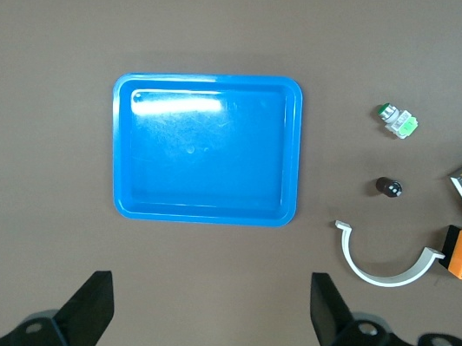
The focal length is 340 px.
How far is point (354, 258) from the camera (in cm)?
62.6
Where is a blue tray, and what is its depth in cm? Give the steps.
Location: (206, 144)
Endpoints: (113, 144), (299, 152)
Span in the image = sqrt((299 - 113)**2 + (152 - 144)**2) = 186 px
True span ~ 33.1 cm
Depth = focal length * true span / span in the image = 340 * 33.1 / 186 = 60.5 cm
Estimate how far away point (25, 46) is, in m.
0.617
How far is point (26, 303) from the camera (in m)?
0.679
